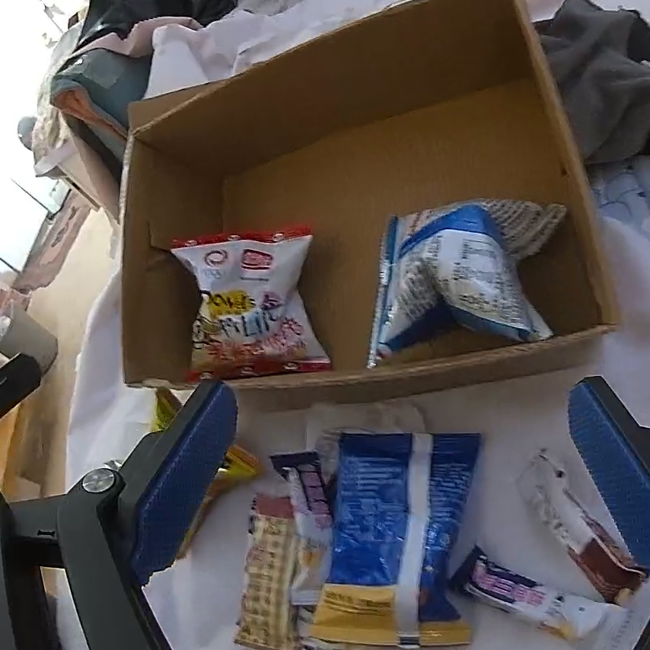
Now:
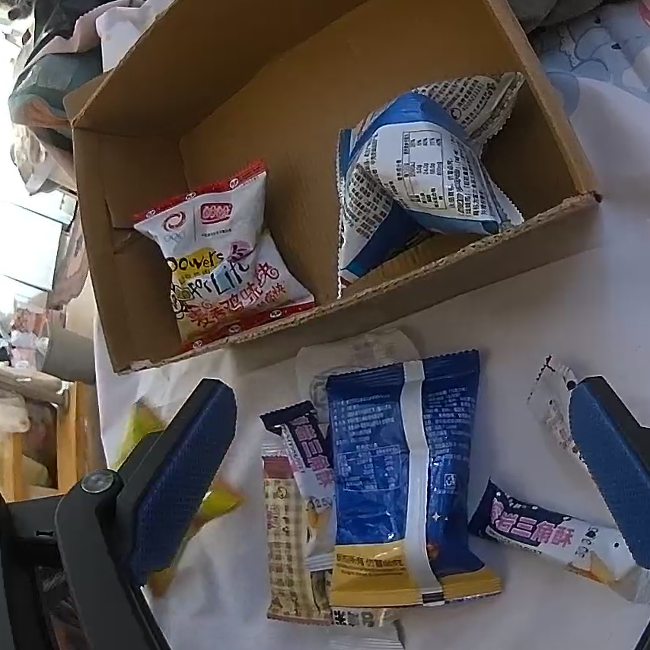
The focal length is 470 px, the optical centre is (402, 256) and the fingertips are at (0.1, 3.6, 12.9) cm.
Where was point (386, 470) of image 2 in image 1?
[385, 523]
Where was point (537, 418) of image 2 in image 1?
[524, 498]
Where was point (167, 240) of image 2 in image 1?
[205, 273]
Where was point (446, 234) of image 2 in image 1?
[475, 331]
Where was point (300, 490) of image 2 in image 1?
[298, 529]
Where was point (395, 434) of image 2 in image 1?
[399, 494]
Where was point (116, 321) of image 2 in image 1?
[133, 334]
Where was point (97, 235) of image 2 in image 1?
[137, 249]
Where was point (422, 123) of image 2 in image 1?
[481, 235]
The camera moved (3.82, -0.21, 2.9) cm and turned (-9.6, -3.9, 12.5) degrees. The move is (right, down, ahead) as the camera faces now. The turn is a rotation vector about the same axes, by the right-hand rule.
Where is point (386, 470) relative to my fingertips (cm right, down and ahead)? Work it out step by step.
Match in image 1: (385, 523)
Lens distortion: too large to triangulate
Depth ~ 19.2 cm
Right of the camera ~ -0.7 cm
Down from the camera ~ 9.4 cm
Offset = (right, down, depth) - fingertips = (-0.7, 9.4, 19.2) - (0.1, 3.6, 12.9) = (-0.8, 5.8, 6.3) cm
Would closing now pinch that exact spot? no
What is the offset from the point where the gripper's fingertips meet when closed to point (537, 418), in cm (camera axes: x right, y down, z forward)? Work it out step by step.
Match in image 1: (524, 498)
Lens distortion: too large to triangulate
Depth ~ 19.1 cm
Right of the camera ~ 5.9 cm
Down from the camera ~ 7.1 cm
Offset = (right, down, depth) - fingertips = (5.9, 7.1, 19.1) - (0.1, 3.6, 12.9) = (5.8, 3.5, 6.2) cm
Would closing now pinch that exact spot? no
